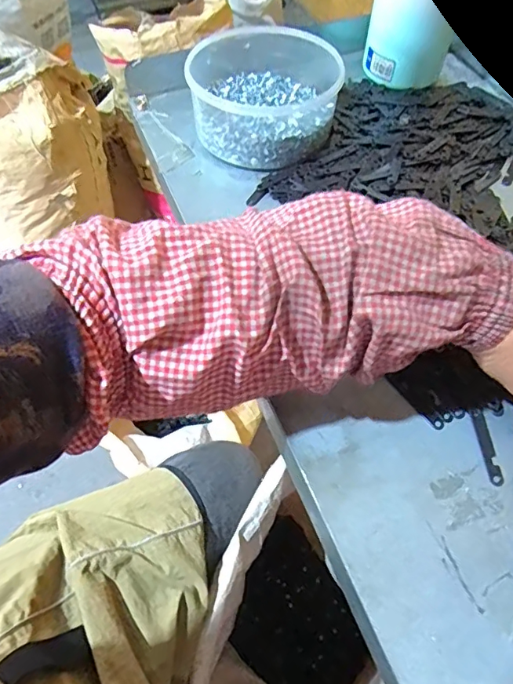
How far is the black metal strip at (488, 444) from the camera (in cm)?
32.7
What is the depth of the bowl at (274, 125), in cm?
51.3
